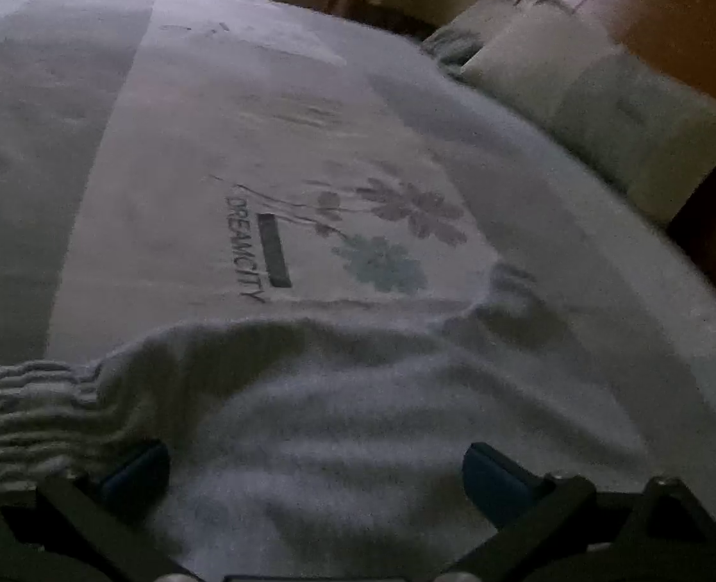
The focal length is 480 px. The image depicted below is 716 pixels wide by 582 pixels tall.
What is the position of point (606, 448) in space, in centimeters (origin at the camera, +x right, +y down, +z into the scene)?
(15.6, 9.3, 25.4)

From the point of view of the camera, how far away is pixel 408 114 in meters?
0.644

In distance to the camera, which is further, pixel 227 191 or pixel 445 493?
pixel 227 191

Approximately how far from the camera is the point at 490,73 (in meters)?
1.059

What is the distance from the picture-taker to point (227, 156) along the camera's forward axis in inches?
14.22

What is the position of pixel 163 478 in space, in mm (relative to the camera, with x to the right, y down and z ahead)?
(-56, 53, 121)

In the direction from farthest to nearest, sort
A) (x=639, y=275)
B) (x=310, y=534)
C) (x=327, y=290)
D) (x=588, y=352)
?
(x=639, y=275)
(x=588, y=352)
(x=327, y=290)
(x=310, y=534)

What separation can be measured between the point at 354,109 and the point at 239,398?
1.590 ft

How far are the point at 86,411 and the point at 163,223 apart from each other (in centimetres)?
16.8

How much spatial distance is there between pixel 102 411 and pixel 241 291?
0.441 feet

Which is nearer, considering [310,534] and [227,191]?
[310,534]

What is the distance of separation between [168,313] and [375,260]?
0.159 meters

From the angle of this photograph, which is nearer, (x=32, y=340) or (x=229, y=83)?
(x=32, y=340)

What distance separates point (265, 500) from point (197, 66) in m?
0.523

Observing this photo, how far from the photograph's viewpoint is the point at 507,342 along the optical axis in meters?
0.293

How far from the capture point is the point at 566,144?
951mm

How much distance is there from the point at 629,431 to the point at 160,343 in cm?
29.9

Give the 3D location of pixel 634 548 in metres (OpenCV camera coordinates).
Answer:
(0.048, 0.041, 0.062)

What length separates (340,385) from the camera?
0.187 metres

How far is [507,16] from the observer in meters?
1.291

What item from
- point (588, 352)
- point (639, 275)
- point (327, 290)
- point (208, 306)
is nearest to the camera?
point (208, 306)

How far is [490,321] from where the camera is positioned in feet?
0.975

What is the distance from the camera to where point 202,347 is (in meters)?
0.160
